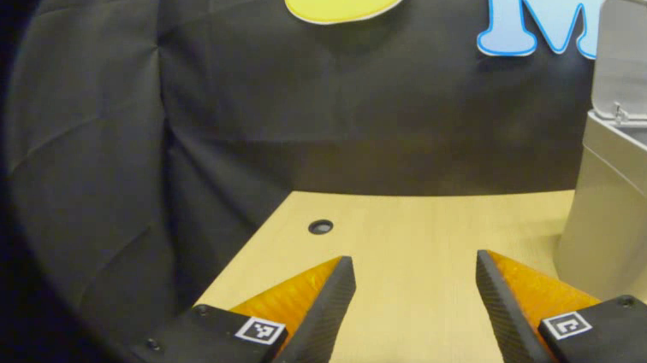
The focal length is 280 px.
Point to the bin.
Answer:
(645,201)

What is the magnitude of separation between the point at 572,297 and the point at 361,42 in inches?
22.30

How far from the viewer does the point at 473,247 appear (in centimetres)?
40.8

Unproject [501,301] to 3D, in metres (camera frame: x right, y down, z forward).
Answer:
(0.066, 0.061, 0.085)

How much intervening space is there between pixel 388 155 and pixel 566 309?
0.550 metres

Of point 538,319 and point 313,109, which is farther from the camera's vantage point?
point 313,109

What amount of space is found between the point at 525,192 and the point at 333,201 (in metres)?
0.465

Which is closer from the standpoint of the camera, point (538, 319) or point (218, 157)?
point (538, 319)

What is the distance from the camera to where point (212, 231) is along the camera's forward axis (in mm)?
995

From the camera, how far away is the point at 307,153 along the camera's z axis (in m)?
0.669

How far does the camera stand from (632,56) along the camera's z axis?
0.136 meters

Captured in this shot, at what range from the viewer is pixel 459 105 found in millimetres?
472

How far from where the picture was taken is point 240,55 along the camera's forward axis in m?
0.604

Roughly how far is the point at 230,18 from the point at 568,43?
81.3 centimetres

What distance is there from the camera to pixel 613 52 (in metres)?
0.155

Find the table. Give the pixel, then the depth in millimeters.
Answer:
[412,236], 480 millimeters

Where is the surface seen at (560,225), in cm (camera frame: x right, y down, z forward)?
(43.8, 12.6, 37.2)

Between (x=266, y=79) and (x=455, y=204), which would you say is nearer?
(x=455, y=204)

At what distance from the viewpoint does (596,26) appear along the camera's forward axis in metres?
0.240
